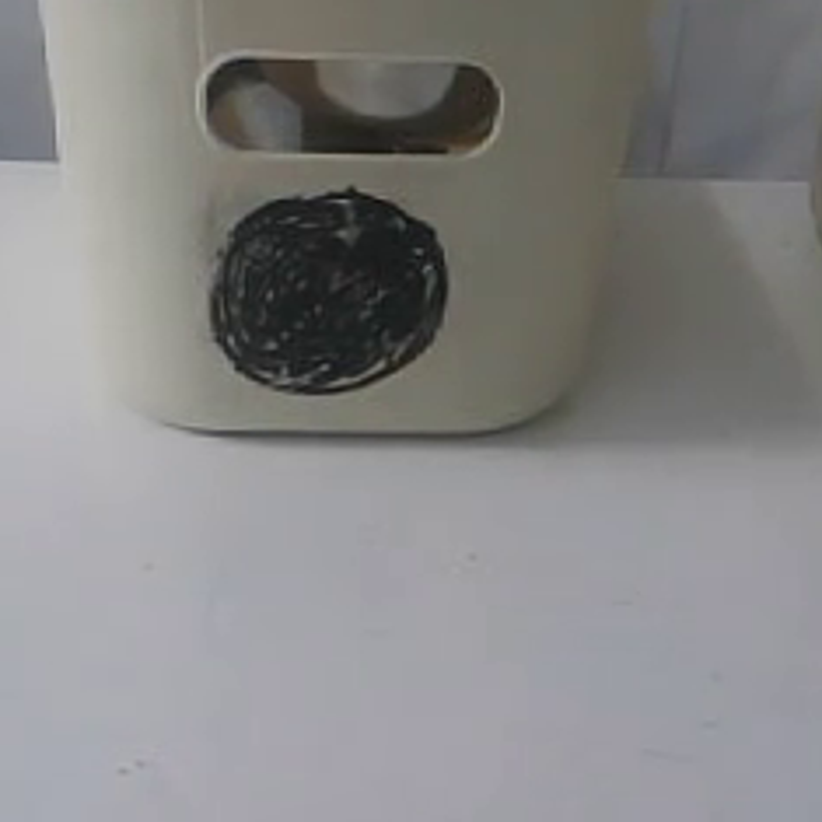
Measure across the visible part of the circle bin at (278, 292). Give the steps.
Real size: about 15.7 cm
Opposite edges: (57, 127), (631, 127)
Apparent size = 631 - 57 = 574 px
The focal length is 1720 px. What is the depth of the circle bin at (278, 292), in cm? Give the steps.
Depth = focal length * real size / apparent size = 1720 * 15.7 / 574 = 47.0 cm
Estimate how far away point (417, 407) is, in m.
0.507
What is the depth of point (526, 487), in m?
0.501
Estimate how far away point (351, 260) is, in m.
0.474
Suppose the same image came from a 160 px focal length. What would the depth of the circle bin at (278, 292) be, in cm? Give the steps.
Depth = focal length * real size / apparent size = 160 * 15.7 / 574 = 4.4 cm
